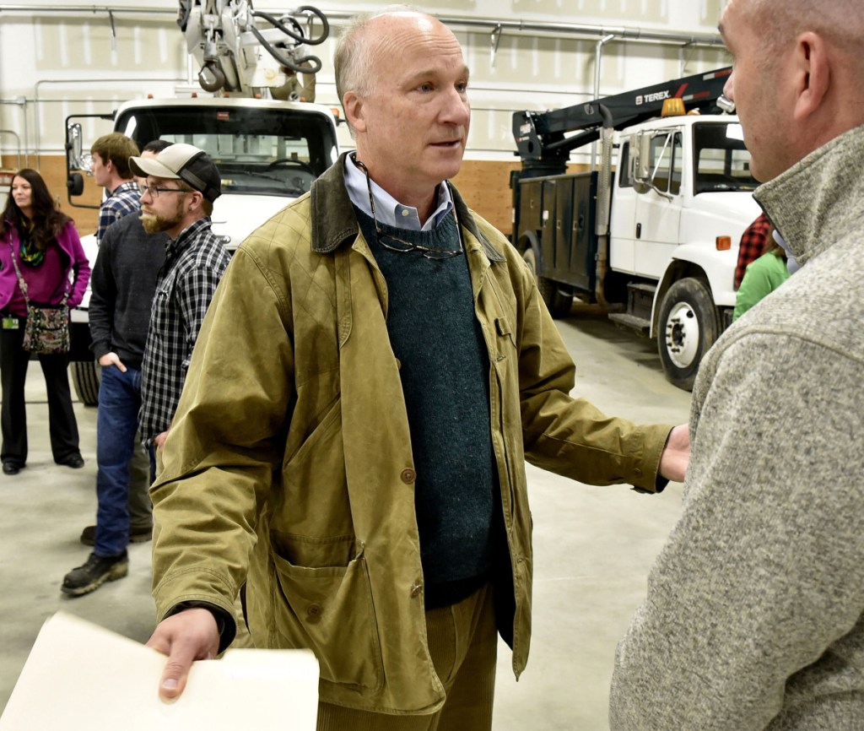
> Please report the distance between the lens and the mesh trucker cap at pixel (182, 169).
4.45 m
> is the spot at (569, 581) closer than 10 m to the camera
Yes
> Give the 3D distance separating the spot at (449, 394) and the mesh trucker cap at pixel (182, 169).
1.75 m
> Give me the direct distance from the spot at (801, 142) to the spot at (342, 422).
1.14 m
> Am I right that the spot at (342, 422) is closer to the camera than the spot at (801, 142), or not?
No
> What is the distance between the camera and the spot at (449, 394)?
3.09 m
